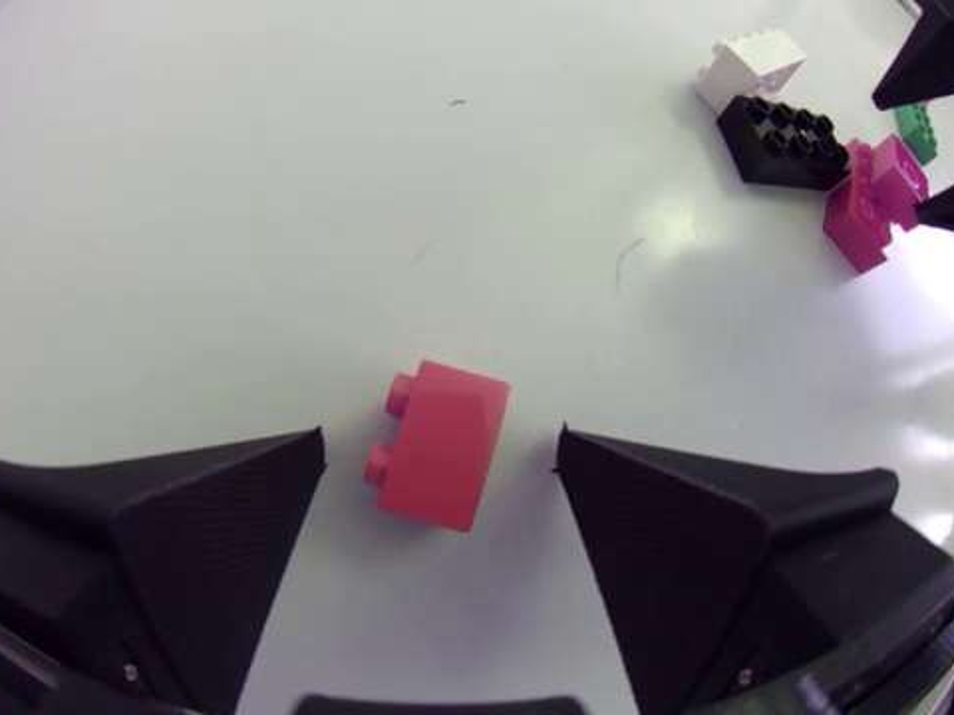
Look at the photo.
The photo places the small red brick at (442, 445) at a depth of 8.6 centimeters.
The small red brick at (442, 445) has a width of 2.0 centimeters.
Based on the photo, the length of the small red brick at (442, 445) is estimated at 3.1 centimeters.
